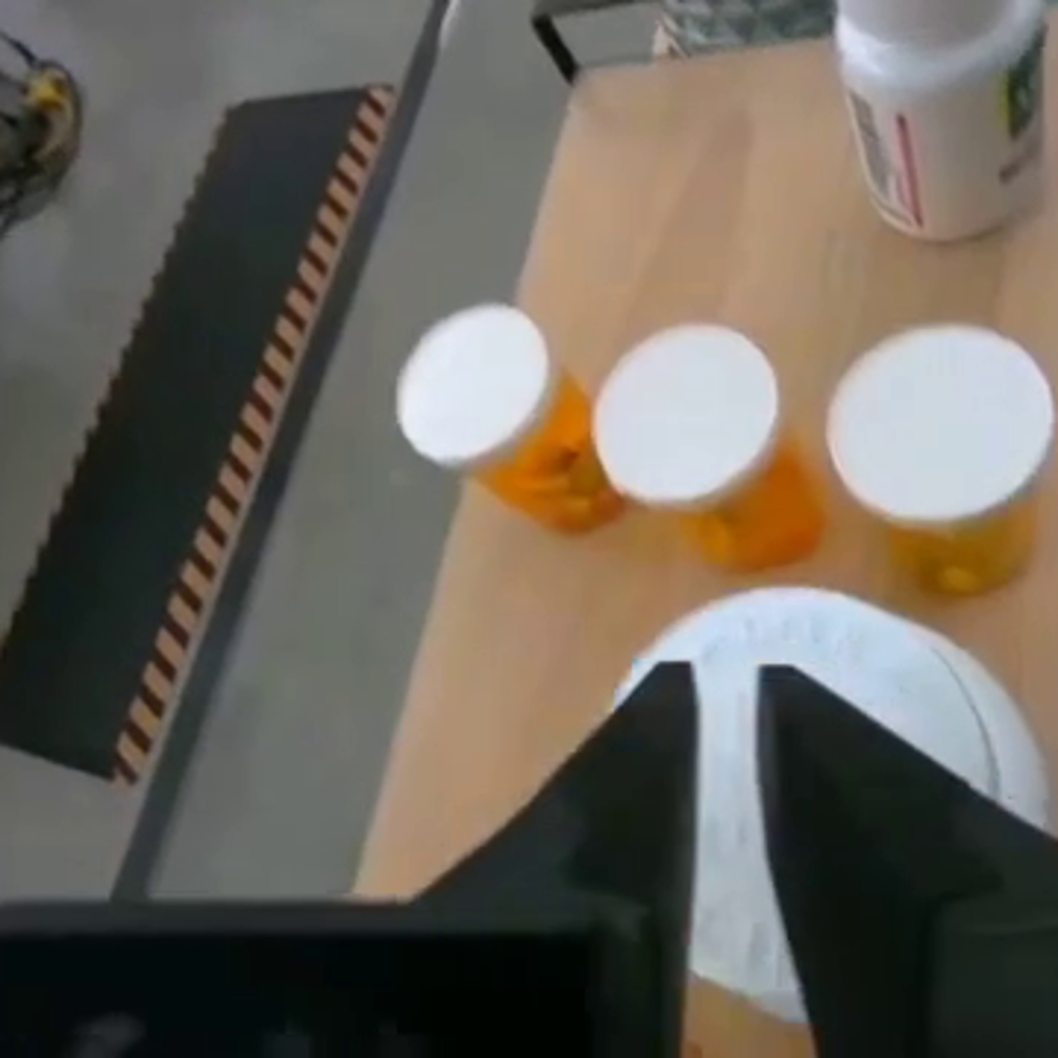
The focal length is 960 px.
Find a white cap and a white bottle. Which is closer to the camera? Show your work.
White cap: pixel (941, 412), depth: about 19.6 cm
White bottle: pixel (941, 57), depth: about 22.7 cm
Depths: 19.6 < 22.7
Closer: white cap
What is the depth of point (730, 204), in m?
0.318
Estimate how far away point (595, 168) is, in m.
0.346
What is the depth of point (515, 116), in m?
1.876
